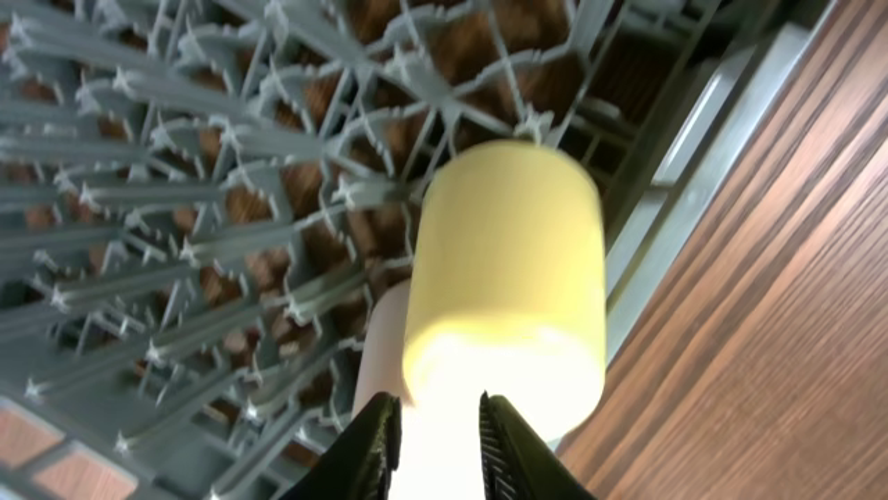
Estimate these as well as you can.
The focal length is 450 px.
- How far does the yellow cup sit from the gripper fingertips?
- about 47 mm
